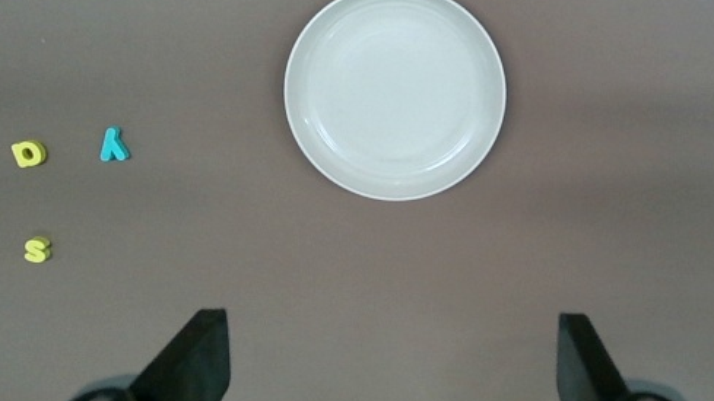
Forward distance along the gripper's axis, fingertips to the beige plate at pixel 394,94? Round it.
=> 37 centimetres
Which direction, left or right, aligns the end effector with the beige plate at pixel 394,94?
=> left
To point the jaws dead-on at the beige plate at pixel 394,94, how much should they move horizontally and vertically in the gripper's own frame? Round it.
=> left by 2 centimetres / up by 4 centimetres
